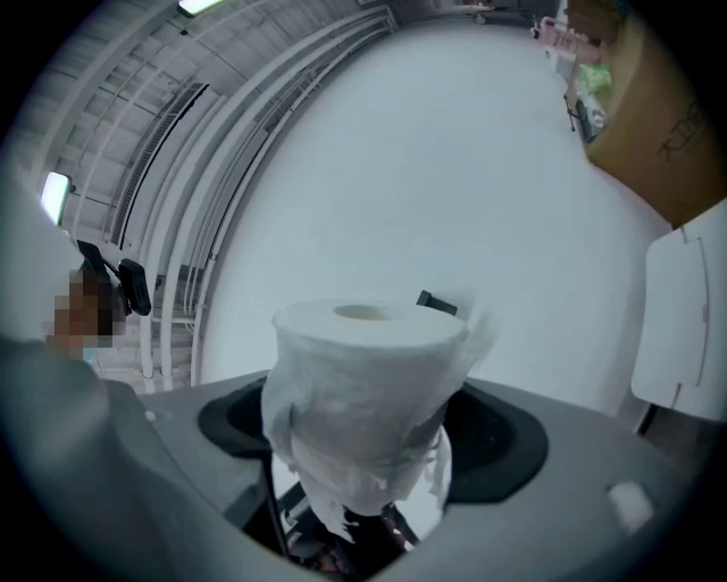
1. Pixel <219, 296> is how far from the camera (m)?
1.116 meters
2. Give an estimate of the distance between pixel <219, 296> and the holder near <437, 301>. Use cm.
149.3 centimeters
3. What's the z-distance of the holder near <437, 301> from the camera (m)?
0.475 meters
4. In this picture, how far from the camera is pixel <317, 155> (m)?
0.850 meters
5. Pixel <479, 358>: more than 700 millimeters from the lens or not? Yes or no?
no
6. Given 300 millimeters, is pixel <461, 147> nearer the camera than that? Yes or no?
no
